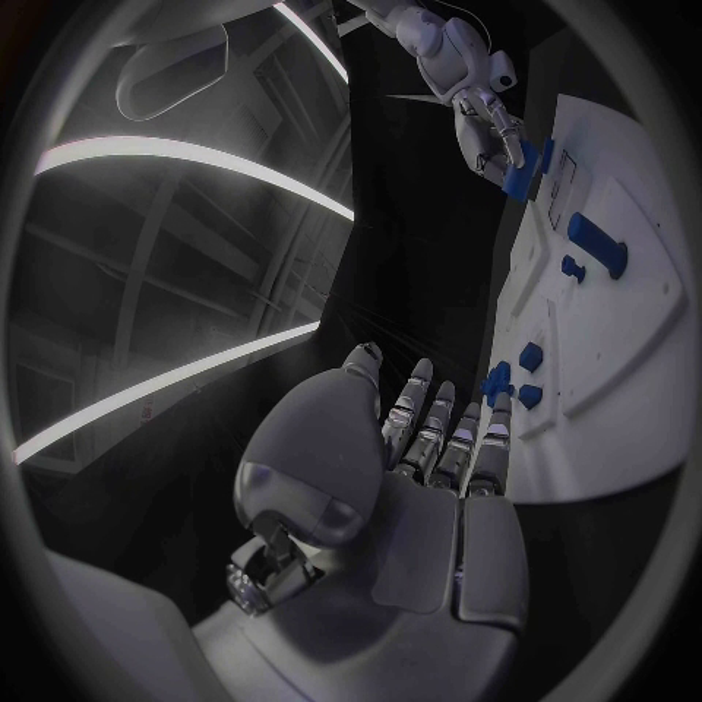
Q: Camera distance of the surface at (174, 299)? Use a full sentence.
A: The surface at (174, 299) has a depth from the camera of 172 centimetres.
